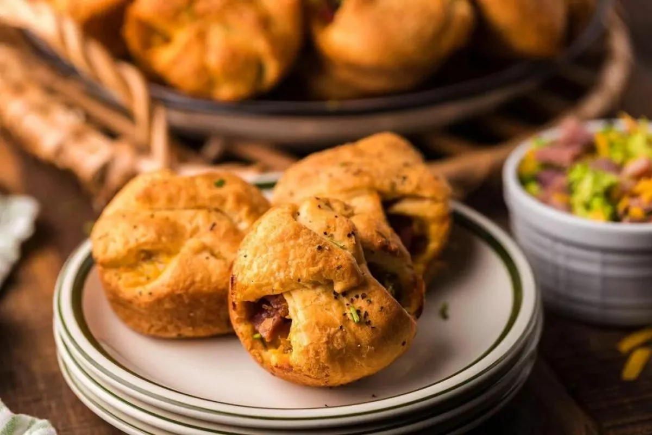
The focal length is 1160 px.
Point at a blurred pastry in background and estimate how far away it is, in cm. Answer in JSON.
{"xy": [379, 199], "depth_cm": 45.5}
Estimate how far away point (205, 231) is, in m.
0.44
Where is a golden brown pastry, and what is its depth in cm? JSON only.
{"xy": [313, 298], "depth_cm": 40.0}
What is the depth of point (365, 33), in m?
0.56
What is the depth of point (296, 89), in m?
0.62
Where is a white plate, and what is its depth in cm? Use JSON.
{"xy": [299, 406], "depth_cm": 40.6}
